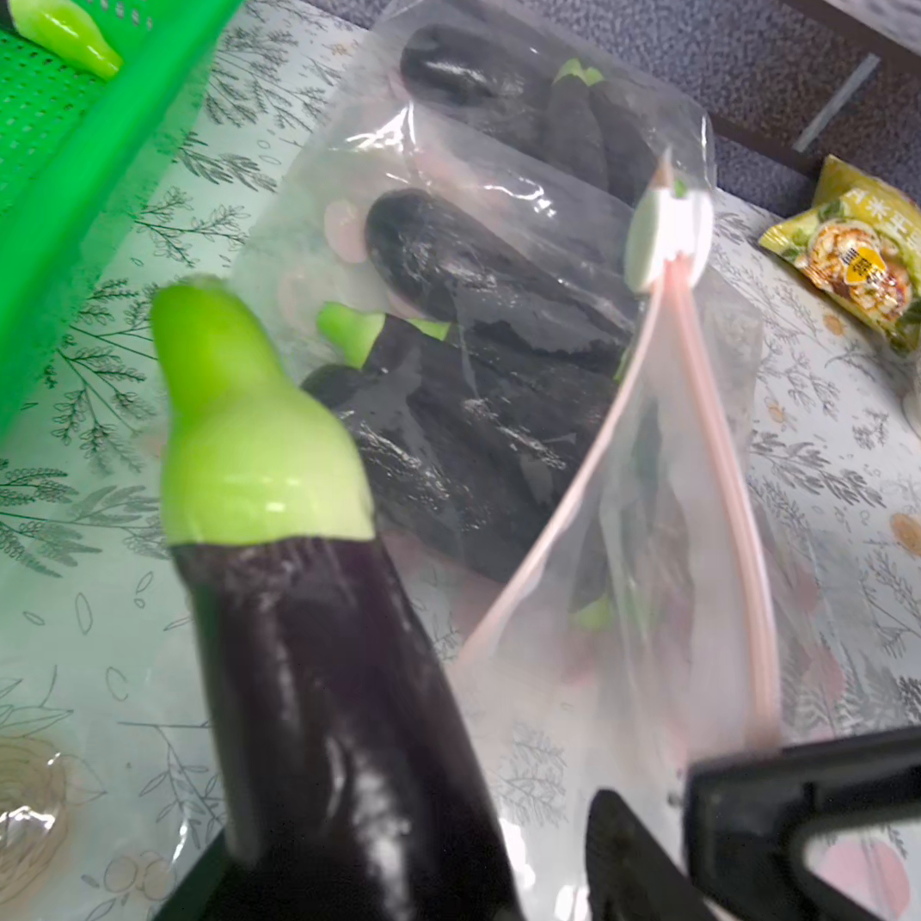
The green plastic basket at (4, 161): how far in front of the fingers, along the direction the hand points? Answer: About 0.217m along the axis.
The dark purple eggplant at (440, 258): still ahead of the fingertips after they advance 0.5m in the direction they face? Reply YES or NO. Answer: NO.
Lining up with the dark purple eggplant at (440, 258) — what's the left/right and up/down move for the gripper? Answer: 0.008m right and 0.058m up to line up with the dark purple eggplant at (440, 258).
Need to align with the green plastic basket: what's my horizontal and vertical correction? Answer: It needs 0.178m left and 0.093m up.
